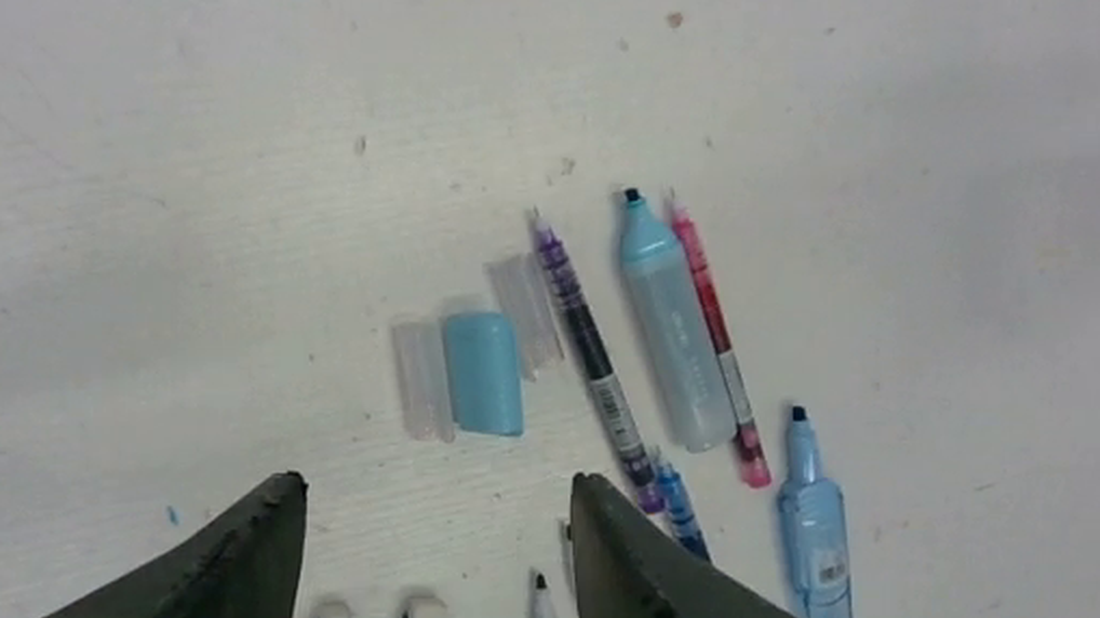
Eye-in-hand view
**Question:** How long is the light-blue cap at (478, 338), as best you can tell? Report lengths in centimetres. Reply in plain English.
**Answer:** It's 4.1 cm long.

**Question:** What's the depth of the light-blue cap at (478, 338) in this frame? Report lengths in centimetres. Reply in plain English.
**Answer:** Maybe 27.8 cm.

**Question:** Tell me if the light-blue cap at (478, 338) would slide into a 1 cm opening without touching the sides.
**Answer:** Nope.

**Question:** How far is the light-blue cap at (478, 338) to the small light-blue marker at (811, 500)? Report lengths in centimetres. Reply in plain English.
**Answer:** Roughly 15.8 cm in a straight line.

